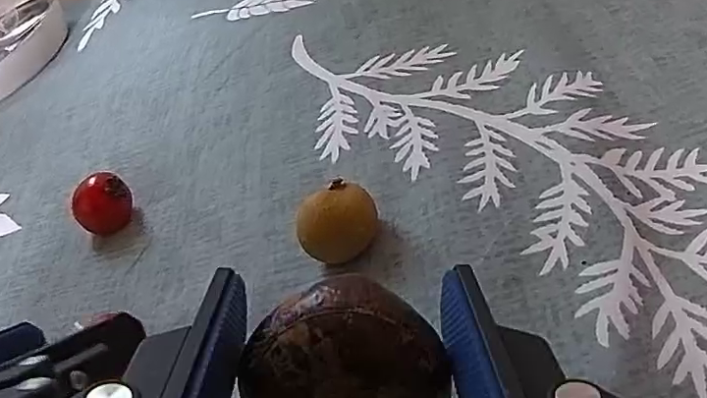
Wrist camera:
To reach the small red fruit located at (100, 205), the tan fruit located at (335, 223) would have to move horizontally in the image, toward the left.
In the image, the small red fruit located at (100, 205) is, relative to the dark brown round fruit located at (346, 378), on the left.
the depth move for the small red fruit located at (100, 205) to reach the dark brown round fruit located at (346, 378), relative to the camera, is closer
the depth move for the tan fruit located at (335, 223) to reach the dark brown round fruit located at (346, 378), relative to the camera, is closer
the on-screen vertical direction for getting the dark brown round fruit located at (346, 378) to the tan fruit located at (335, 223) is up
